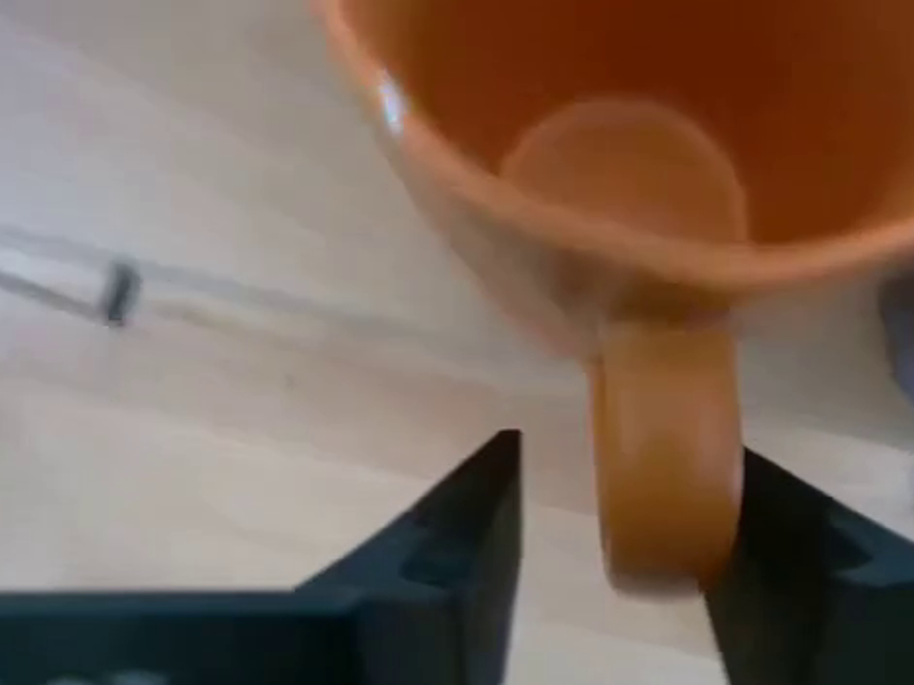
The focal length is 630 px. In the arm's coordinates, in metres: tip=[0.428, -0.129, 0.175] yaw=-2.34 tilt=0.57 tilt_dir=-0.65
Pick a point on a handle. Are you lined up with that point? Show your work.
Handle: at (666, 414)
Going straight down, the gripper lands at: (600, 455)
Offset right in the picture ≈ 0.006 m
Offset up in the picture ≈ 0.002 m
Picture right, in the arm's axes = (cos(yaw), sin(yaw)) = (cos(-2.34), sin(-2.34)) = (-0.696, -0.718)
Picture up, in the arm's axes = (-sin(yaw), cos(yaw)) = (0.718, -0.696)
Move = offset right × picture right + offset up × picture up = 0.006 × (-0.696, -0.718) + 0.002 × (0.718, -0.696) = (-0.003, -0.006) m
New position = tip + move = (0.428, -0.129) + (-0.003, -0.006) = (0.425, -0.135) m
Length of the move = √((-0.003)² + (-0.006)²) = 0.007 m
Lined up (within 0.02 m)? 0.007 < 0.02, so yes
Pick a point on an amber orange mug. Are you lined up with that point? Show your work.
Amber orange mug: at (670, 158)
Going straight down, the gripper lands at: (600, 455)
Offset right in the picture ≈ 0.015 m
Offset up in the picture ≈ 0.059 m
Picture right, in the arm's axes = (cos(yaw), sin(yaw)) = (cos(-2.34), sin(-2.34)) = (-0.696, -0.718)
Picture up, in the arm's axes = (-sin(yaw), cos(yaw)) = (0.718, -0.696)
Move = offset right × picture right + offset up × picture up = 0.015 × (-0.696, -0.718) + 0.059 × (0.718, -0.696) = (0.032, -0.052) m
New position = tip + move = (0.428, -0.129) + (0.032, -0.052) = (0.460, -0.181) m
Length of the move = √(0.032² + (-0.052)²) = 0.061 m
Lined up (within 0.02 m)? 0.061 ≥ 0.02, so no
